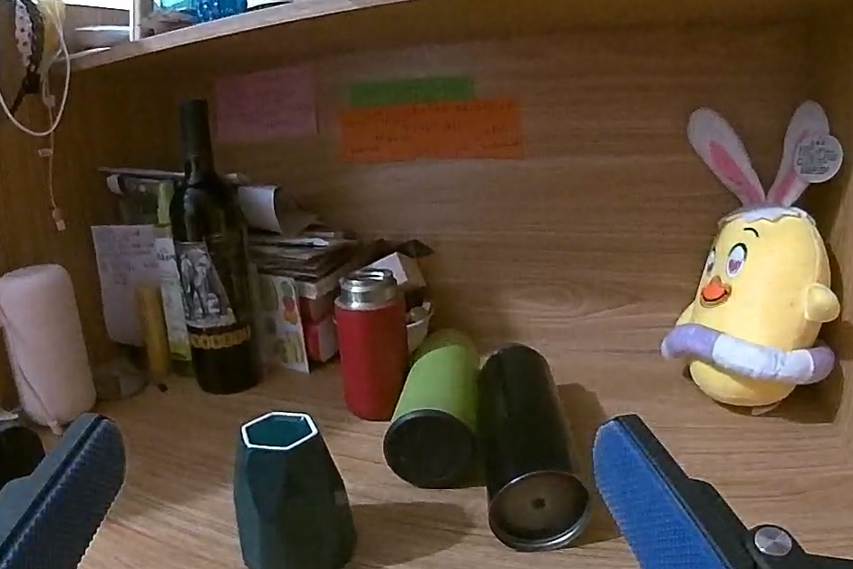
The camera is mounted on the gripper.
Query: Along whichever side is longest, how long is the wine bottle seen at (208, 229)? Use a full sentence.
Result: Taking its longest dimension, the wine bottle seen at (208, 229) measures about 11.8 inches.
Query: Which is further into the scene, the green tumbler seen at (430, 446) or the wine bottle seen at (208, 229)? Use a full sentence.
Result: From the camera's viewpoint, the farther of the green tumbler seen at (430, 446) and the wine bottle seen at (208, 229) is the wine bottle.
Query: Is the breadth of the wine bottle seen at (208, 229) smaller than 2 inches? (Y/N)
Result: N
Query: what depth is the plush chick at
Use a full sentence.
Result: The estimated depth of the plush chick from the camera is 14.2 inches.
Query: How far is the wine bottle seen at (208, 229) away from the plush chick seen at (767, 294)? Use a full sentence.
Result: A string stretched from the wine bottle seen at (208, 229) to the plush chick seen at (767, 294) would measure 19.9 inches.
